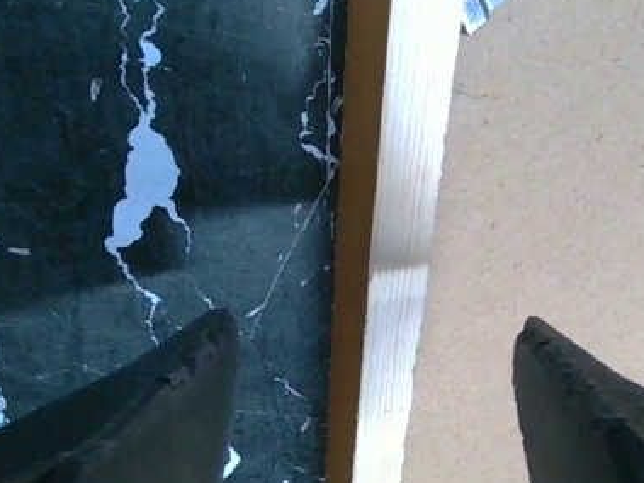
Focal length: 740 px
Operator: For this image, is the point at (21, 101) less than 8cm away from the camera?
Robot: no
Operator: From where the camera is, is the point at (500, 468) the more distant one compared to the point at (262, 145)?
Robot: yes
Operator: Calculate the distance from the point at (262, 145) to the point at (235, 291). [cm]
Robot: 3.7
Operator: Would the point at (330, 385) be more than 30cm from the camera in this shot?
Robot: no
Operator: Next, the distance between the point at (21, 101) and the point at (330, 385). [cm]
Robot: 10.5
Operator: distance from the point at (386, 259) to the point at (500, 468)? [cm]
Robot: 10.7
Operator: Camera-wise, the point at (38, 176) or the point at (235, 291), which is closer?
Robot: point at (38, 176)
